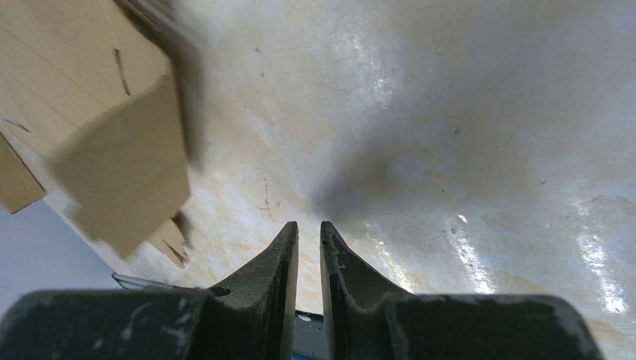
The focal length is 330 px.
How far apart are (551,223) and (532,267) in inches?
0.80

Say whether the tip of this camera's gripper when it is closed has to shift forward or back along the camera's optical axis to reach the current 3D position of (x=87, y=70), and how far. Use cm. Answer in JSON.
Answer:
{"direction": "forward", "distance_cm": 4.2}

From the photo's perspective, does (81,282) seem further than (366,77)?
Yes

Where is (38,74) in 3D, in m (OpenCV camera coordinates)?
(-0.206, -0.079, 0.236)

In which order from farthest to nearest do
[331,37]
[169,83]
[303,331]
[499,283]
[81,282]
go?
1. [81,282]
2. [303,331]
3. [169,83]
4. [499,283]
5. [331,37]

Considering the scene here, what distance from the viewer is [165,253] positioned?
1.089 ft

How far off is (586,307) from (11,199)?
0.646 metres

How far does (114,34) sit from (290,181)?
0.362 ft

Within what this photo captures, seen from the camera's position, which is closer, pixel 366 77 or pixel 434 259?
pixel 366 77

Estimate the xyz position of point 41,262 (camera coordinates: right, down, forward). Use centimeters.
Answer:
(-52.7, 15.2, 61.0)

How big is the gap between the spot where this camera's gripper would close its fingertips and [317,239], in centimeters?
2.0

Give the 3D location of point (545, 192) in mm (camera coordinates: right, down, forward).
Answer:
(63, 3, 89)

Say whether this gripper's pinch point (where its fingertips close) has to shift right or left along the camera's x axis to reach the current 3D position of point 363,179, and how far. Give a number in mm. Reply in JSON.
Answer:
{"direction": "right", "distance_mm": 21}

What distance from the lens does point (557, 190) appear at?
0.285ft

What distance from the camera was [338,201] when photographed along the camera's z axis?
13.9 centimetres

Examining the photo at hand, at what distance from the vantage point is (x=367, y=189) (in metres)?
0.126

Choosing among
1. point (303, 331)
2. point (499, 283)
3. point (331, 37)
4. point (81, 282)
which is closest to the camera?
point (331, 37)

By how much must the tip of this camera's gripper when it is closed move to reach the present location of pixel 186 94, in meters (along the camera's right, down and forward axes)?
(-0.058, -0.062, 0.004)

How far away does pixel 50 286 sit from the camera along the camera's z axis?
0.614m

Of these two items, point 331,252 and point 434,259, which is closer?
point 331,252

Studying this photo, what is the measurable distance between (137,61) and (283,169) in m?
0.090

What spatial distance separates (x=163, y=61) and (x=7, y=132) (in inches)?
16.49

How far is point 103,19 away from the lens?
5.96 inches

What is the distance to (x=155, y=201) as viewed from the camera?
0.170 meters

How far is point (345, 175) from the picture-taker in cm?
12.8

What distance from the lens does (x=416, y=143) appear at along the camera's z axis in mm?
102

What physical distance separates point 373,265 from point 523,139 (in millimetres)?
91
